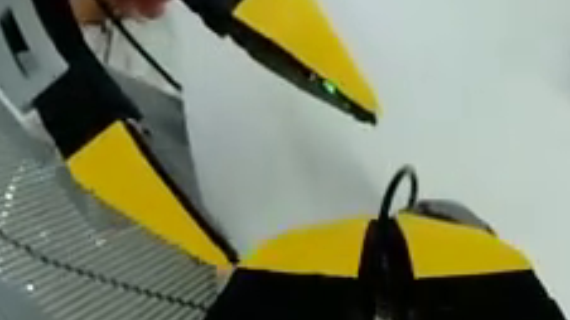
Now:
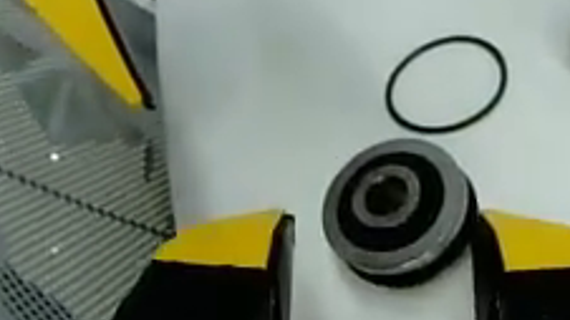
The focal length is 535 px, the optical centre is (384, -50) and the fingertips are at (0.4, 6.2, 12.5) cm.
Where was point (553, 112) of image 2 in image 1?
[567, 157]
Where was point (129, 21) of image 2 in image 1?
[159, 112]
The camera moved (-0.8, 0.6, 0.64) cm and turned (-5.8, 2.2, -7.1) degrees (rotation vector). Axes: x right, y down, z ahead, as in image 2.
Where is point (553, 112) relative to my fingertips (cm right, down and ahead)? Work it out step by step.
In image 1: (567, 157)
Lens distortion: too large to triangulate
Estimated depth ≈ 15.5 cm
Right of the camera ≈ 5.3 cm
Down from the camera ≈ 5.0 cm
From the fingertips = (right, down, depth) − fingertips = (5.3, 5.0, 15.5) − (0.4, 6.2, 12.5) = (4.9, -1.2, 3.0) cm
Between the fingers? no
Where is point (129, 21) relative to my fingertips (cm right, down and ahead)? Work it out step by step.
In image 1: (159, 112)
Lens distortion: too large to triangulate
Estimated depth ≈ 32.3 cm
Right of the camera ≈ -16.8 cm
Down from the camera ≈ 4.7 cm
From the fingertips = (right, down, depth) − fingertips = (-16.8, 4.7, 32.3) − (0.4, 6.2, 12.5) = (-17.2, -1.5, 19.8) cm
Between the fingers? no
